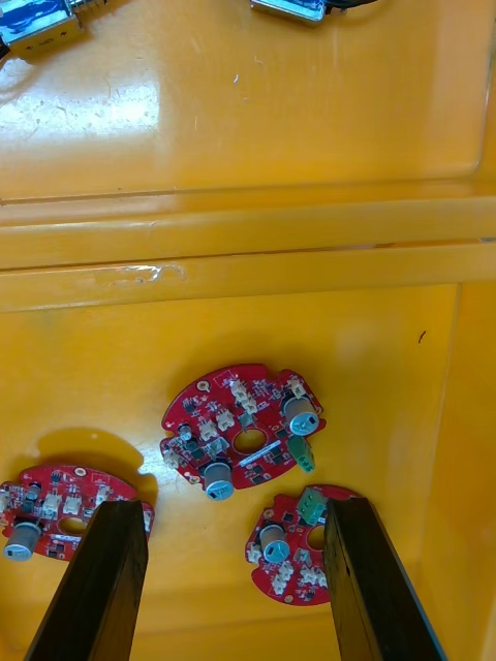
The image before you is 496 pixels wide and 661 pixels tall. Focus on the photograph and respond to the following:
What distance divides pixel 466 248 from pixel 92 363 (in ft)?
0.605

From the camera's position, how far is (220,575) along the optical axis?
28.0cm

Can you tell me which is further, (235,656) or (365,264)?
(235,656)

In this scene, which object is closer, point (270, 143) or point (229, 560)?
point (270, 143)

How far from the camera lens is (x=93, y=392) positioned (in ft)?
0.741

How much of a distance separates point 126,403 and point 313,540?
156 mm

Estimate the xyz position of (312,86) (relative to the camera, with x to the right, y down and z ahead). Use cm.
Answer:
(3.4, -10.7, 18.4)

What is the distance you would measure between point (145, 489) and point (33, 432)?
0.074 metres

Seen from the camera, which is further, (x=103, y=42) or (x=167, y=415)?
(x=167, y=415)

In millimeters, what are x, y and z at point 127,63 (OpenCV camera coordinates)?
(-48, -112, 175)

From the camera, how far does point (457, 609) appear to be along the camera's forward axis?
0.253 m

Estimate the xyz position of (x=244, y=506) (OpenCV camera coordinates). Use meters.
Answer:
(0.004, 0.120, 0.260)

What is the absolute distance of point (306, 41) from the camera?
17.7 centimetres

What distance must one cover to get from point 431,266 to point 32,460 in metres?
0.235

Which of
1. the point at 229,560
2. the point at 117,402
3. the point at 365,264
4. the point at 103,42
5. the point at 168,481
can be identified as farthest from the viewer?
the point at 229,560

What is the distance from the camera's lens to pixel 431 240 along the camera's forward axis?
0.145m

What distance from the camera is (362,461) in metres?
0.256

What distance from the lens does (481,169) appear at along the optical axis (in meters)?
0.198

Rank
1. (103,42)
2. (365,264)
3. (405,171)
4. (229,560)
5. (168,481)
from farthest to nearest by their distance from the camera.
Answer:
(229,560)
(168,481)
(405,171)
(103,42)
(365,264)

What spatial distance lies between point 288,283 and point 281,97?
0.315 feet

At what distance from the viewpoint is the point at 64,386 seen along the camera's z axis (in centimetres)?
22.3

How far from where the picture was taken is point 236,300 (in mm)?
214

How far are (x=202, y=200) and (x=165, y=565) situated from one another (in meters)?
0.241
